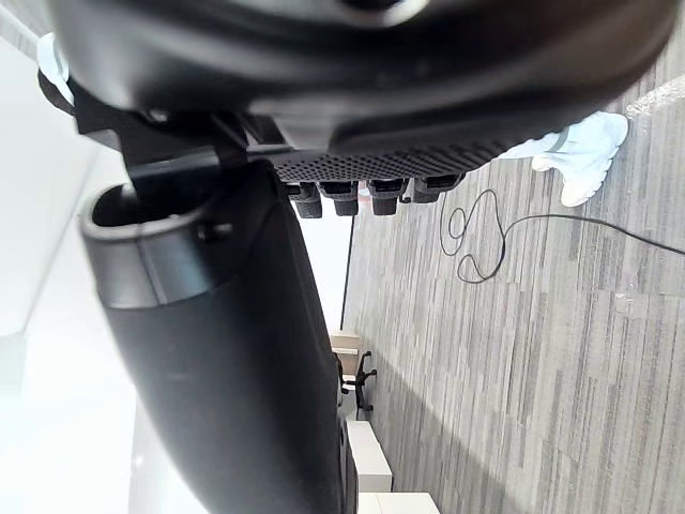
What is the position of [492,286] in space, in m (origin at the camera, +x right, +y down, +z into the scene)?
(0.606, 0.113, 1.366)

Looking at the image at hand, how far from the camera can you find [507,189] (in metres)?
1.357

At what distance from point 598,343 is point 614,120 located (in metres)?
0.601

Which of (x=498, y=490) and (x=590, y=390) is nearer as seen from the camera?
(x=590, y=390)

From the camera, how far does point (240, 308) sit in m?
0.054

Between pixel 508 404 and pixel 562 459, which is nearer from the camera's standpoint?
pixel 562 459

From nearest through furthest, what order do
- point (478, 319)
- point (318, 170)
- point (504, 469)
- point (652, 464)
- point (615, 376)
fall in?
point (318, 170) < point (652, 464) < point (615, 376) < point (504, 469) < point (478, 319)

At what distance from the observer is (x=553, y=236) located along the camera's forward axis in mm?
1075

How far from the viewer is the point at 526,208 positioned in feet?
4.037

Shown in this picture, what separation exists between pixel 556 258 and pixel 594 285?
167 mm

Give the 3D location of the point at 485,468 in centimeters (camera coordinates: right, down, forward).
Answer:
(53.0, 81.4, 125.5)

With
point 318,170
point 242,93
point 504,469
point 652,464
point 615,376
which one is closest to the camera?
point 242,93

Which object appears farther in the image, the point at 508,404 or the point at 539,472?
the point at 508,404

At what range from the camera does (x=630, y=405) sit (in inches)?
30.18

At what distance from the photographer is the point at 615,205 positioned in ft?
2.852

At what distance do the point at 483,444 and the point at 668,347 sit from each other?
2.684 ft

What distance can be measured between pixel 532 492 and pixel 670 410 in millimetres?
538

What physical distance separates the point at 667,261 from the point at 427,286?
1332 millimetres

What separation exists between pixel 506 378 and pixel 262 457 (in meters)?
1.359

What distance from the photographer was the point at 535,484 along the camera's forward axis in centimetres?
100.7

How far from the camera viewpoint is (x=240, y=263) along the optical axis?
0.175ft

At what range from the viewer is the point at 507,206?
1.340 metres

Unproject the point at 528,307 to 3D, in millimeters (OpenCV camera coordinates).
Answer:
(633, 171, 1145)
